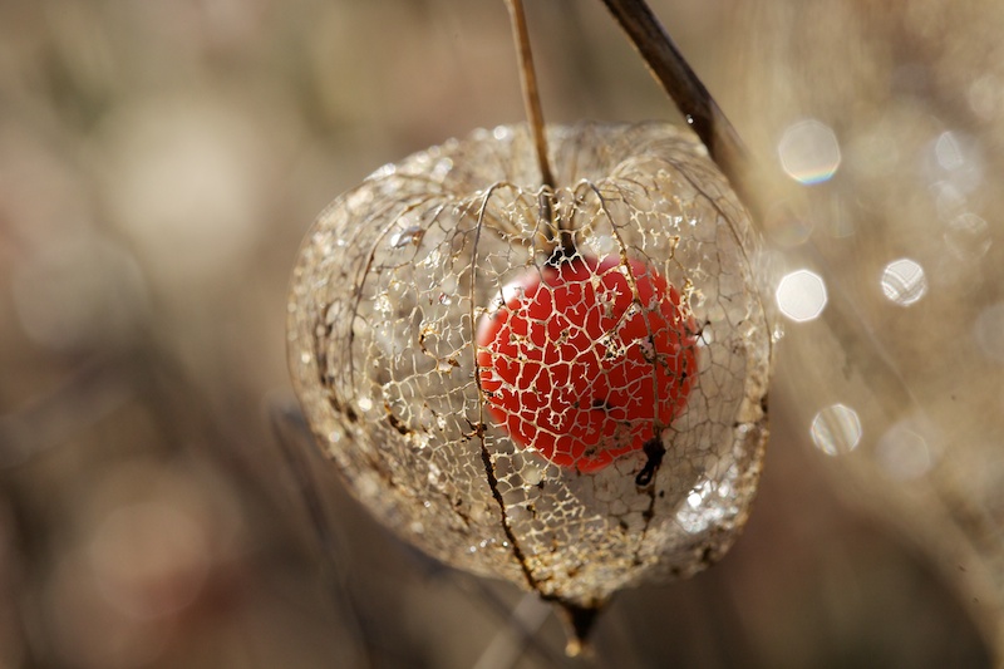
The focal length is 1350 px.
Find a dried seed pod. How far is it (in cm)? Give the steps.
Pixel: (541, 354)
Endpoints: (326, 211), (752, 493)
Apparent span = sqrt((752 - 326)^2 + (493 - 211)^2) = 511 px
Physical span ≈ 3.6 cm
Depth = focal length * physical span / apparent span = 1350 * 3.6 / 511 = 9.5 cm
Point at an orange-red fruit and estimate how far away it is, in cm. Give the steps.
Pixel: (587, 359)
Endpoints: (487, 402), (690, 319)
Apparent span = sqrt((690 - 487)^2 + (402 - 319)^2) = 219 px
Physical span ≈ 1.5 cm
Depth = focal length * physical span / apparent span = 1350 * 1.5 / 219 = 9.2 cm
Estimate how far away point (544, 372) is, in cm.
9.3
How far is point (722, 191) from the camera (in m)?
0.096
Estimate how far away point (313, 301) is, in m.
0.104
